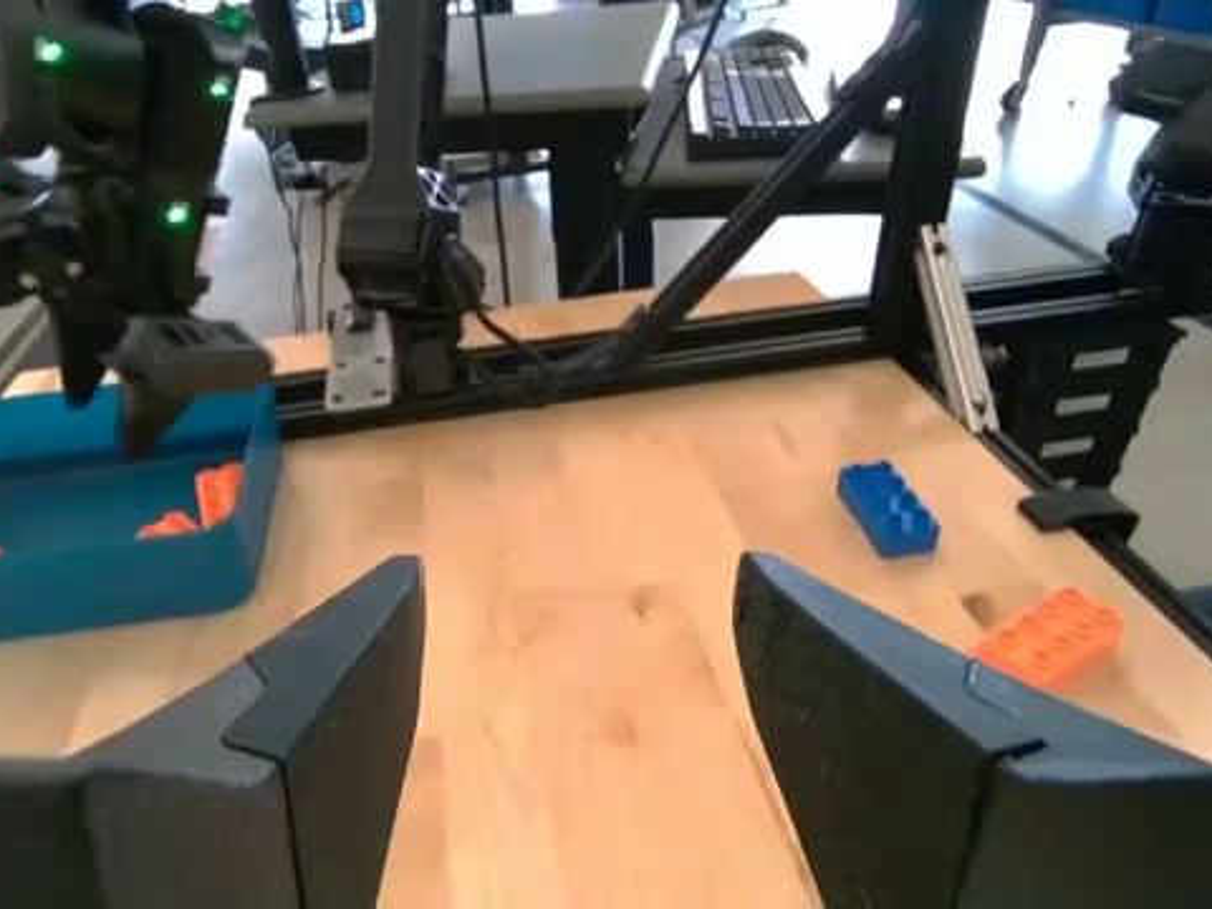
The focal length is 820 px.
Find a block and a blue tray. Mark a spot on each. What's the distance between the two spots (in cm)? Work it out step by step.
Block: pixel (887, 508), depth ≈ 46.7 cm
Blue tray: pixel (6, 475), depth ≈ 59.3 cm
Difference across the image ≈ 58.4 cm
Depth difference = 59.3 - 46.7 = 12.6 cm
Distance = √(difference across the image² + depth difference²) = √(58.4² + 12.6²) = 59.7 cm
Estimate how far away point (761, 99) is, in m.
0.93
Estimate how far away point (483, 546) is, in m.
0.50
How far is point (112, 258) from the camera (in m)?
0.36
